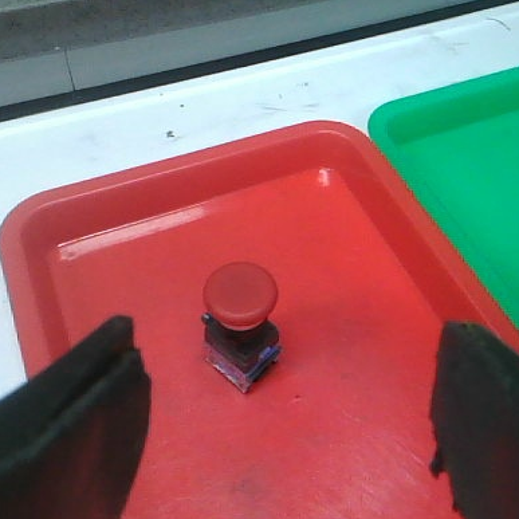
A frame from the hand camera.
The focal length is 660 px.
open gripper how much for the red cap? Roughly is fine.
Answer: 4 centimetres
